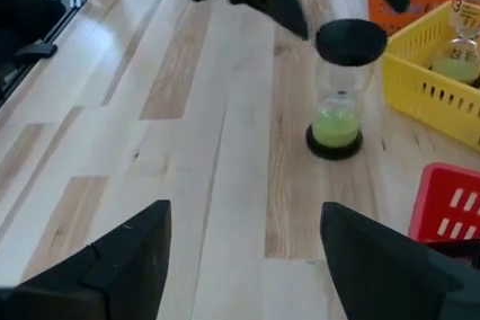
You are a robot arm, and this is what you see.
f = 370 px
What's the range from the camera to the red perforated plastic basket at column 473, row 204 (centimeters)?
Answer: It's 21.0 centimeters away.
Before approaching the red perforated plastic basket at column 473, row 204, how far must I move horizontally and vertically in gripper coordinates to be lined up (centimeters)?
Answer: Move the gripper 14.0 centimeters to the right and 4.5 centimeters down.
